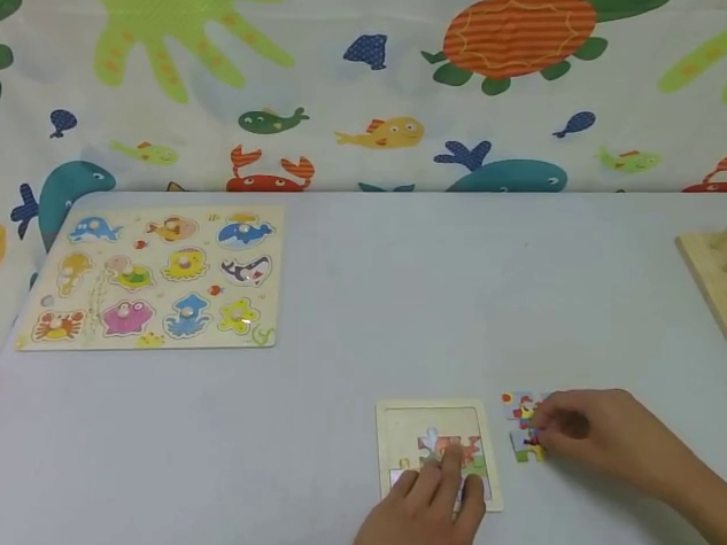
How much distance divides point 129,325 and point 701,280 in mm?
653

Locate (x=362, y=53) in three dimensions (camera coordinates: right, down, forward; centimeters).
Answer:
(-0.1, -25.4, 54.0)

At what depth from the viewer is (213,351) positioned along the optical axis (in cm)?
59.9

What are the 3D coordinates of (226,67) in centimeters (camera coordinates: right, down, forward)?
(-15.0, -24.8, 55.7)

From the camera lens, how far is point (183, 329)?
0.610m

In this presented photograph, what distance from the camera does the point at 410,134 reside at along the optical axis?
2.117ft

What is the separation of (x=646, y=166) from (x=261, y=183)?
50.5 centimetres

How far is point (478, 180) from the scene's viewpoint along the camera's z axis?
729mm

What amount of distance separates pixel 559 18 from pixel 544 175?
0.252 metres

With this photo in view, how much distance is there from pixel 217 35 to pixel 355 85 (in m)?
0.157

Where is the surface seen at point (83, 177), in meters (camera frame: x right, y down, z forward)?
(-0.389, -0.145, 0.711)

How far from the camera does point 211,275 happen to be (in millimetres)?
648

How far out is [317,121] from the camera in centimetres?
63.3

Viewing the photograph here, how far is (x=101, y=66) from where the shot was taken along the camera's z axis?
21.88 inches

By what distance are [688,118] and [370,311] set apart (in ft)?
1.452

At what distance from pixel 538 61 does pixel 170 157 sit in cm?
47.0

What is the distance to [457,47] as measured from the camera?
1.748 ft

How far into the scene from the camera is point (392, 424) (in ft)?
1.826
